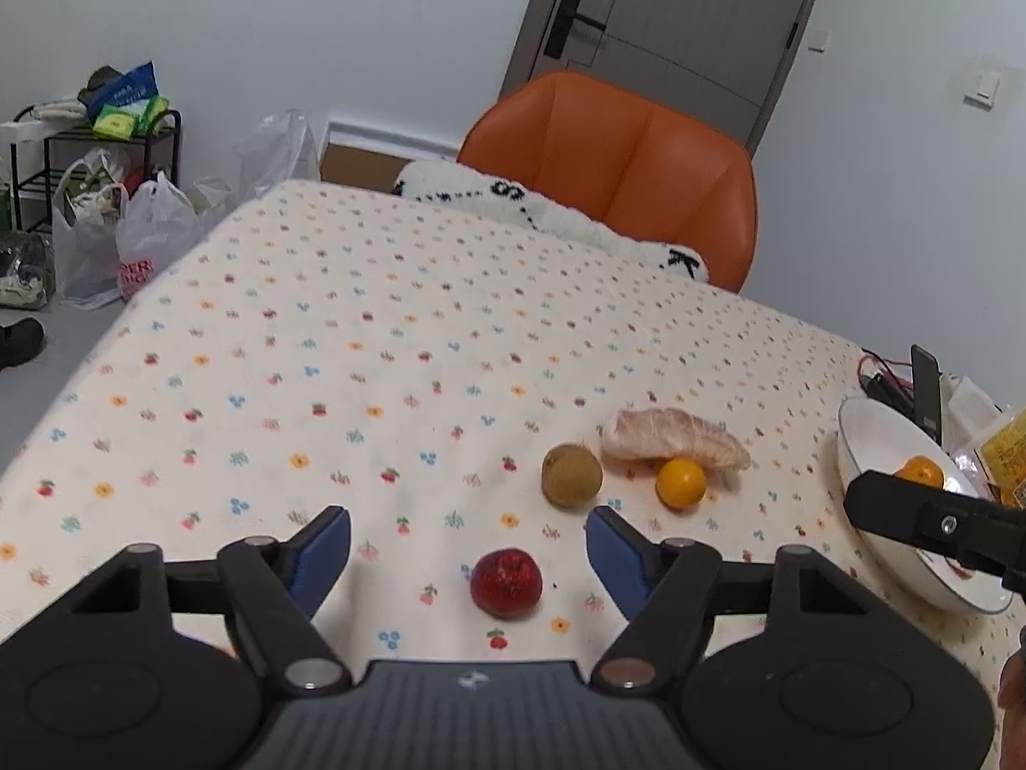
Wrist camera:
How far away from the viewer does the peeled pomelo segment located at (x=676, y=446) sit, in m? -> Maybe 0.254m.
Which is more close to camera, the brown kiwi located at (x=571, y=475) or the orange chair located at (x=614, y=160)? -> It's the brown kiwi.
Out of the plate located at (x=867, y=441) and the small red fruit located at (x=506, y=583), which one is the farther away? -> The plate is the more distant one.
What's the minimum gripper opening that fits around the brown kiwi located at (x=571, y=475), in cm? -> It measures about 2.7cm.
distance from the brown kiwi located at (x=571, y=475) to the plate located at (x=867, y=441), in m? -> Roughly 0.284m.
